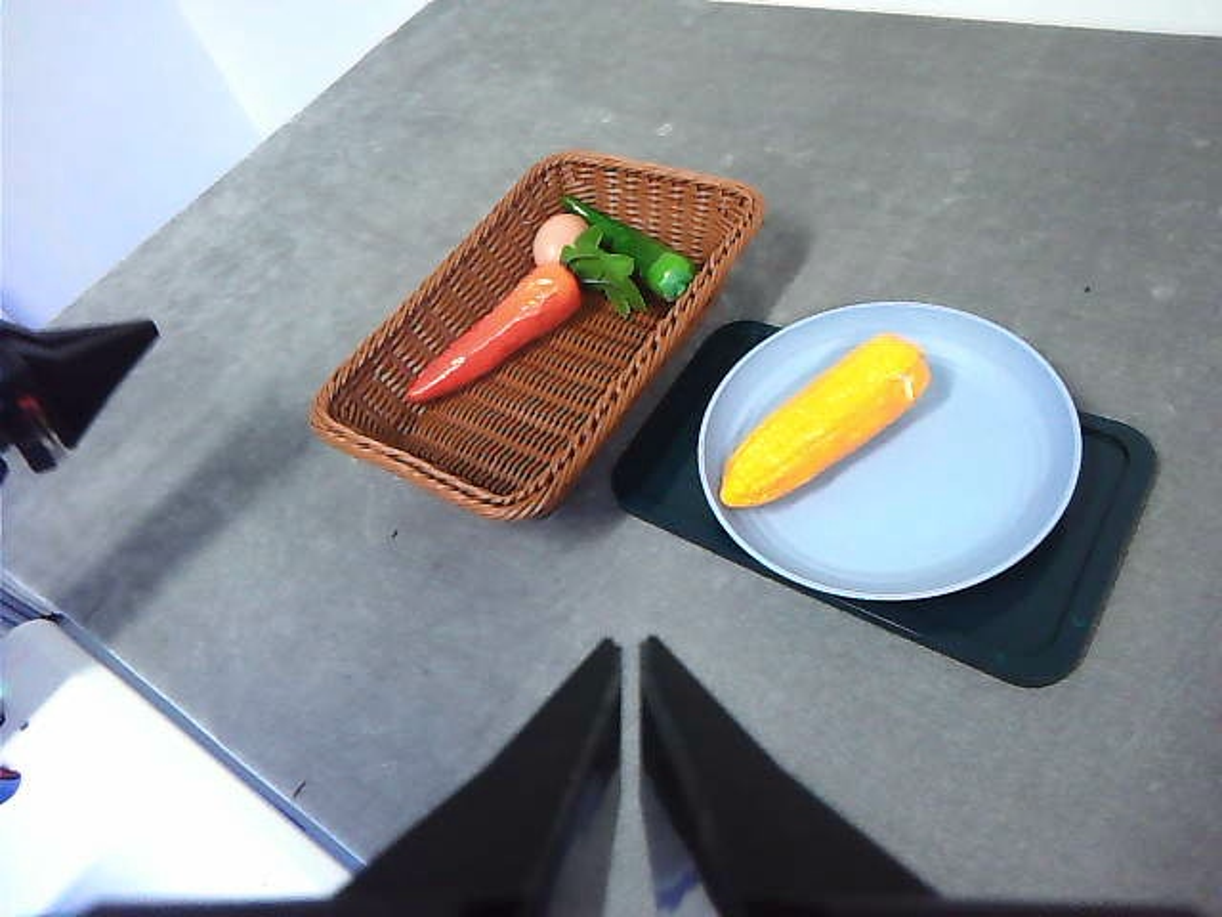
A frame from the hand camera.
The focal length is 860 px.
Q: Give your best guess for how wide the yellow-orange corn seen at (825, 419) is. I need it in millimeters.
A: 44 mm
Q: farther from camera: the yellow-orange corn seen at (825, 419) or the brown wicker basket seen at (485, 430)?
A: the brown wicker basket
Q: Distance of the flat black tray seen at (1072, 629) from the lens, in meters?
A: 0.405 m
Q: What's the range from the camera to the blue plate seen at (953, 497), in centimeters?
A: 45.8 cm
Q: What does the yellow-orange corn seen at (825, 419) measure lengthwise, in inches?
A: 5.3 in
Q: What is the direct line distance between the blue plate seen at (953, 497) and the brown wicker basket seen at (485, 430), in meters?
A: 0.288 m
